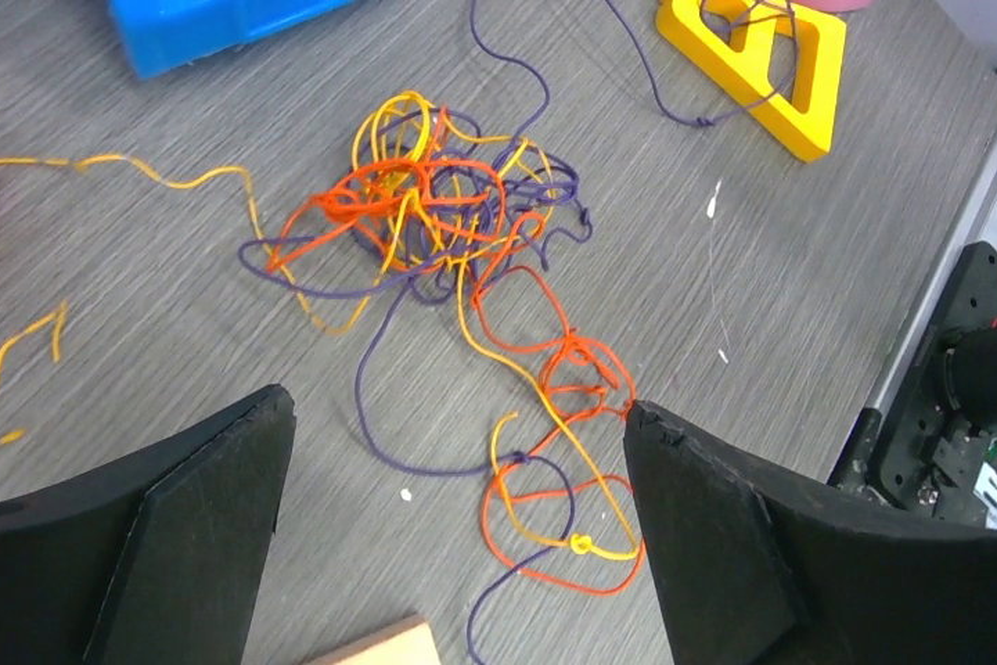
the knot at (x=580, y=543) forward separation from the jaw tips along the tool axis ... 2.2 cm
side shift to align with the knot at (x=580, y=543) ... 5.5 cm right
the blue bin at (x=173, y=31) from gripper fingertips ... 16.8 cm
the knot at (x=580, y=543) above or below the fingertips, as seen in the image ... below
